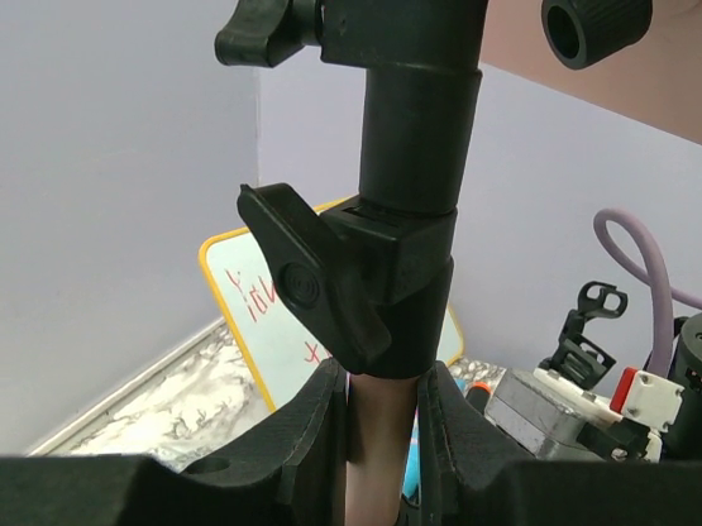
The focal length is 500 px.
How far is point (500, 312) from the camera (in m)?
0.792
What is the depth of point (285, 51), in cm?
9.4
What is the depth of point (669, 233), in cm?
65.3
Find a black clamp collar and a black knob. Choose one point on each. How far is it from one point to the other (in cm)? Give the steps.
Black clamp collar: pixel (392, 285), depth ≈ 9.5 cm
Black knob: pixel (595, 28), depth ≈ 9.7 cm
Offset in the image plane ≈ 6.5 cm
Depth offset = 9.7 − 9.5 = 0.2 cm
Distance = √(offset in the image plane² + depth offset²) = √(6.5² + 0.2²) = 6.5 cm
